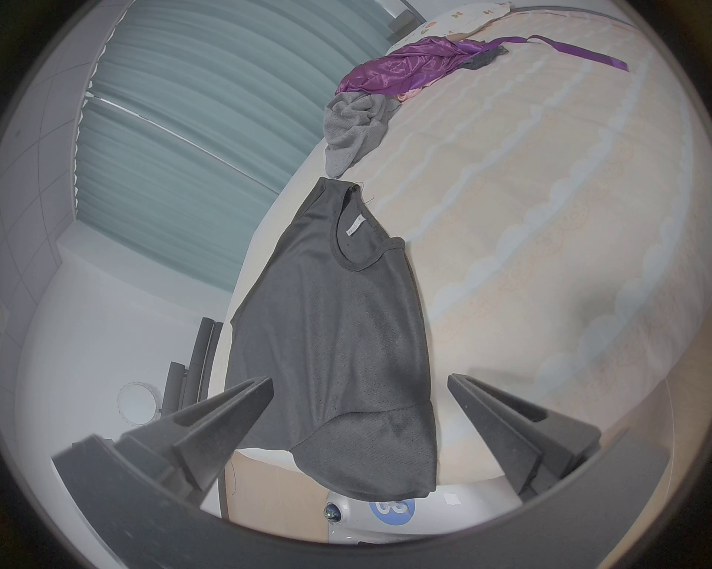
Need to know the nearer one: the surface at x=308, y=240 or the surface at x=450, y=251. Answer in a sentence. -> Weighing the surface at x=308, y=240 against the surface at x=450, y=251 for camera distance, the nearer is the surface at x=450, y=251.
please estimate depth for the surface at x=341, y=183
Report lengths in cm. Roughly is fine. Answer in a sentence. -> The surface at x=341, y=183 has a depth from the camera of 33 centimetres.
In terms of distance from the camera, does the surface at x=234, y=137 exceed the surface at x=343, y=149? -> yes
What is the direct line distance between the surface at x=343, y=149 and the surface at x=450, y=251? Report lengths in cm. Roughly is fine. Answer in a sentence. -> The surface at x=450, y=251 lies at a distance from the surface at x=343, y=149 of about 34 centimetres.
Is the surface at x=288, y=422 nearer than 8 centimetres to the camera or not? -> no
Estimate how far from the lens the surface at x=312, y=337 is. Report lengths in cm. Roughly is fine. Answer in a sentence. -> By my estimate, the surface at x=312, y=337 is 22 centimetres from the camera.
